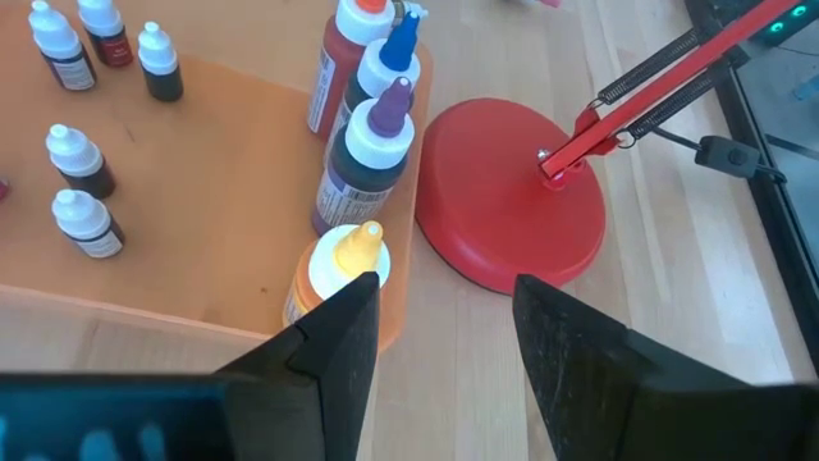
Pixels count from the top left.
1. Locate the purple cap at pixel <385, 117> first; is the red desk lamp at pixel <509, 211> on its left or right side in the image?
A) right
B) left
A
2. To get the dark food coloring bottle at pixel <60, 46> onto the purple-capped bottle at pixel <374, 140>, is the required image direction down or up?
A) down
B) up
A
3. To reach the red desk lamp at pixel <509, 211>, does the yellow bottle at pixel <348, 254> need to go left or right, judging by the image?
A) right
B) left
A
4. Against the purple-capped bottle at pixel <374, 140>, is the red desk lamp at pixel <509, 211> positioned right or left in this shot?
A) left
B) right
B
